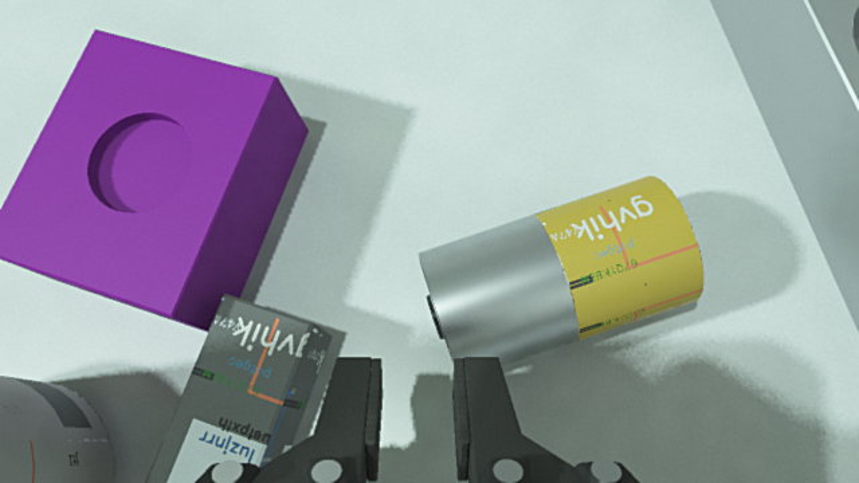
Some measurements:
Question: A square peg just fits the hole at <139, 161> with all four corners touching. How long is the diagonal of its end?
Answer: ~2.7 cm

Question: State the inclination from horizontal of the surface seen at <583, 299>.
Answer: ~36 deg

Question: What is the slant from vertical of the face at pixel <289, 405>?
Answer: ~1 deg

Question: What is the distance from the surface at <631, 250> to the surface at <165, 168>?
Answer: ~11.7 cm

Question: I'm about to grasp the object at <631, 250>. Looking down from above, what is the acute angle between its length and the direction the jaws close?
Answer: ~18 deg

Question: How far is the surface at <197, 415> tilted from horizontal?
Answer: ~0 deg

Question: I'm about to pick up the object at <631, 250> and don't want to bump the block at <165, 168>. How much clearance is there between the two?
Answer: ~4.8 cm

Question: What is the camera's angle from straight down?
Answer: ~18 deg

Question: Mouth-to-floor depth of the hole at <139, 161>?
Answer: ~0.4 cm

